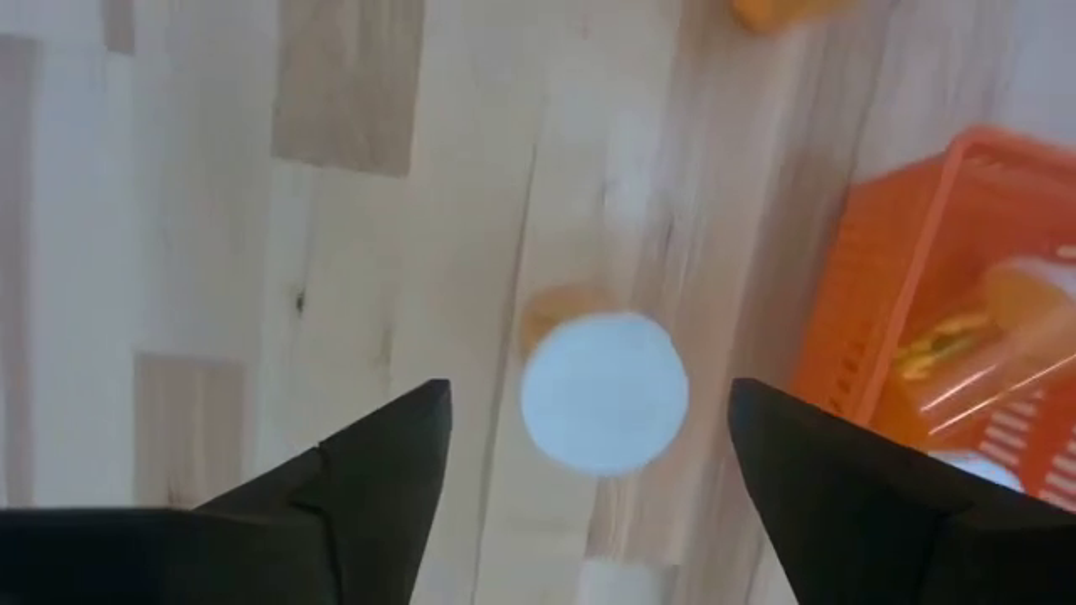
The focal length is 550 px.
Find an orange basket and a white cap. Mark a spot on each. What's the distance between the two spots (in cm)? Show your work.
Orange basket: at (972, 209), depth ≈ 20.1 cm
White cap: at (602, 389), depth ≈ 14.4 cm
Offset in the image plane ≈ 15.6 cm
Depth offset = 20.1 − 14.4 = 5.7 cm
Distance = √(offset in the image plane² + depth offset²) = √(15.6² + 5.7²) = 16.6 cm
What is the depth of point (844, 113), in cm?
20.2
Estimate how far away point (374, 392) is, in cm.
20.7
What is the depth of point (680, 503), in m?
0.229
